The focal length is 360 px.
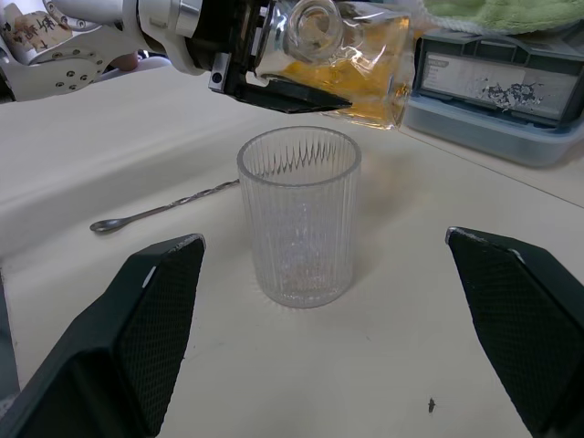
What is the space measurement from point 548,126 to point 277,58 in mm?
272

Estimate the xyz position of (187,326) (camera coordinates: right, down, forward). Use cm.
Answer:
(-2.5, 2.7, 8.6)

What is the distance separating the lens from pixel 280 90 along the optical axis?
23.0 centimetres

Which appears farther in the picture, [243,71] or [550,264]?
[243,71]

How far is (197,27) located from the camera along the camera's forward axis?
211 millimetres

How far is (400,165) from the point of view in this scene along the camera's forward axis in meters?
0.35

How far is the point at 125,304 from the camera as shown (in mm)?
63

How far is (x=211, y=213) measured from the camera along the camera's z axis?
0.999ft

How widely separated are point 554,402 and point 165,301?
0.08m

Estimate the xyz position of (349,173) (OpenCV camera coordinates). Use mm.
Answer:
(27, -20, 174)

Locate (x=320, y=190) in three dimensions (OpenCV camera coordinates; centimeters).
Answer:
(1.4, -1.2, 17.1)

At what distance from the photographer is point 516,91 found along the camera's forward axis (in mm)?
341

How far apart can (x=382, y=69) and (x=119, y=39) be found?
0.616 ft

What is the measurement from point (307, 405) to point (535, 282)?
0.478 feet

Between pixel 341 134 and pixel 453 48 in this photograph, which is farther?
pixel 453 48

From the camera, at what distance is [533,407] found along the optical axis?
7.0 cm

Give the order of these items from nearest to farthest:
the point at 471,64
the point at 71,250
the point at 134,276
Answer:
the point at 134,276 < the point at 71,250 < the point at 471,64

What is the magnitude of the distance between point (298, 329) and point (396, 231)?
0.370 ft

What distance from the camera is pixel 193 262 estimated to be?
0.298 feet

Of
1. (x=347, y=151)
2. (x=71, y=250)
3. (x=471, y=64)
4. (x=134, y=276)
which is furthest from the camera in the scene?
(x=471, y=64)

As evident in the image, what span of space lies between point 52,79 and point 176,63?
4.04 inches

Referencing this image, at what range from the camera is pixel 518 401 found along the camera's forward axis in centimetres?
7.4

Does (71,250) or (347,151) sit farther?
(71,250)
